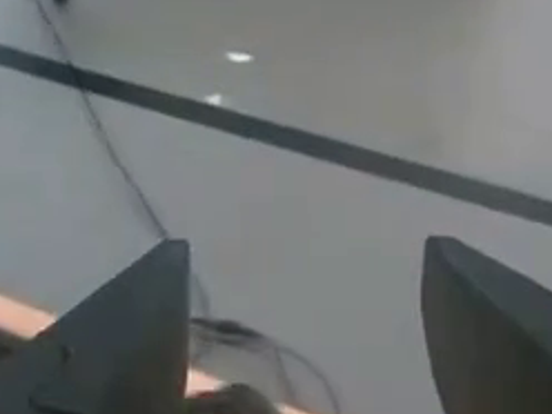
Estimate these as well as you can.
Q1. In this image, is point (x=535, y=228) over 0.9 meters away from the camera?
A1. yep

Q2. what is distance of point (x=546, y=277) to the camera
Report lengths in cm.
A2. The depth is 142.4 centimeters.

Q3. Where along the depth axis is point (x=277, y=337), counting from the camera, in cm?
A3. It's 129.0 centimeters away.

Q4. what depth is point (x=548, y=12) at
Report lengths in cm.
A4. Looks like 203.8 centimeters.

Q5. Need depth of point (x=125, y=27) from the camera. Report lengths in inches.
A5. Roughly 73.1 inches.

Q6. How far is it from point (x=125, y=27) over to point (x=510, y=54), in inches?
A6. Best guess: 40.0 inches.

